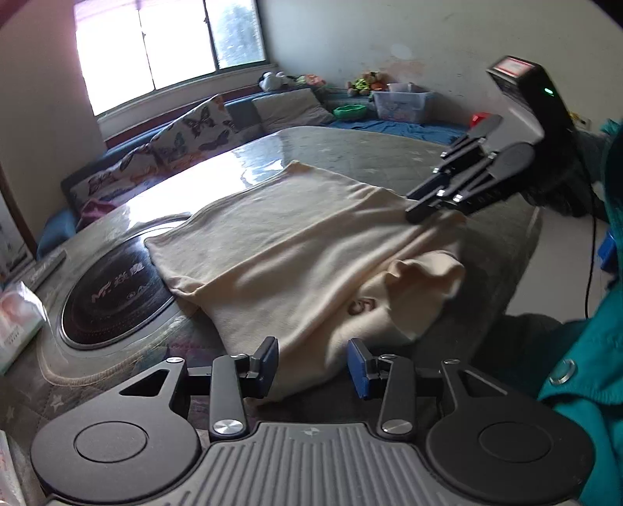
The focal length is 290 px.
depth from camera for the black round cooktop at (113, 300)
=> 29.1 cm
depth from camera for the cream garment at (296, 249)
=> 26.3 cm
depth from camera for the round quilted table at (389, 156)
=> 48.9 cm
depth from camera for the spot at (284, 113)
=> 206.8 cm
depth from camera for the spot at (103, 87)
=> 165.2 cm
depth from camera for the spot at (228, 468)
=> 4.5 cm
